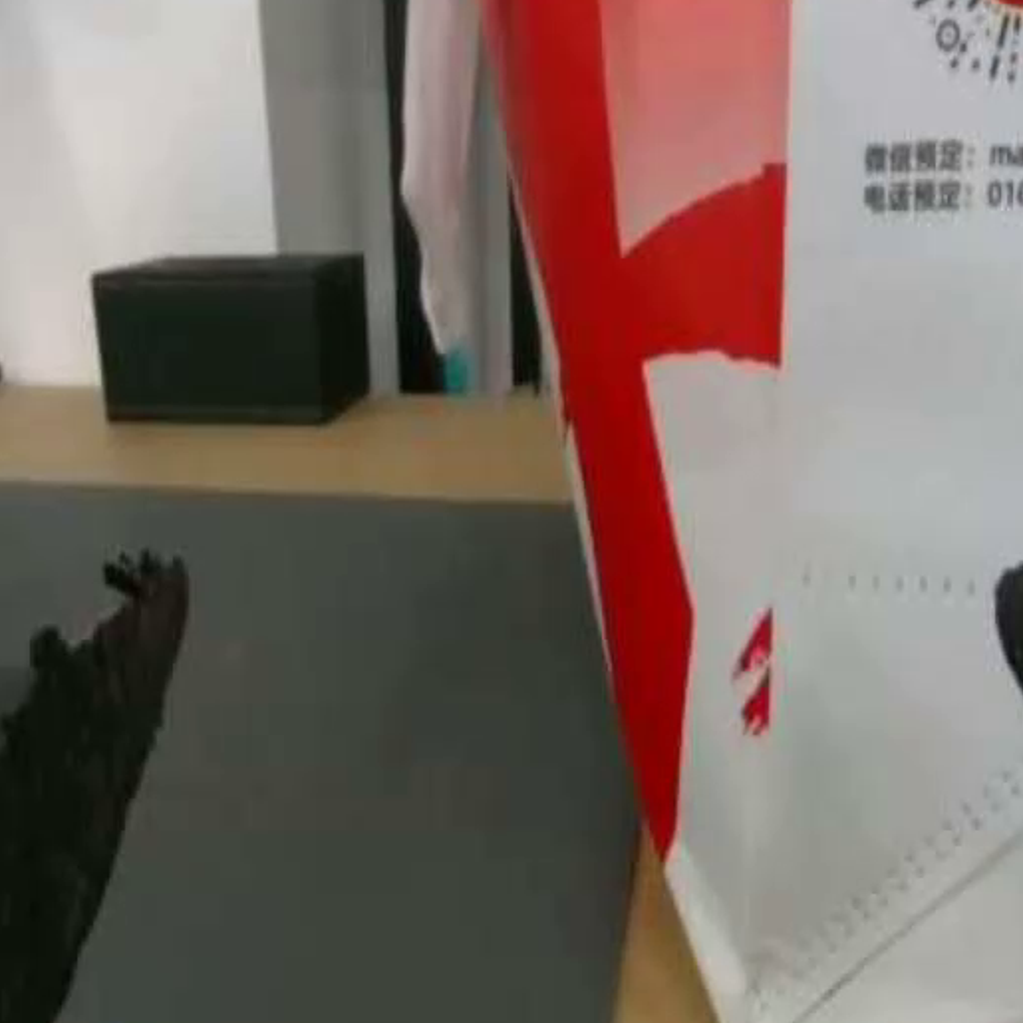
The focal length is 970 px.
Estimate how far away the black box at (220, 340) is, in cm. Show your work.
Real size: about 22.2 cm
Endpoints: (99, 343), (365, 337)
Apparent size = sqrt((365 - 99)^2 + (343 - 337)^2) = 266 px
Distance = focal length * real size / apparent size = 970 * 22.2 / 266 = 81.0 cm
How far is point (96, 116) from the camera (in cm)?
90.3
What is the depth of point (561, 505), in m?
0.64
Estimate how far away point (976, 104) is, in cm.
20.8
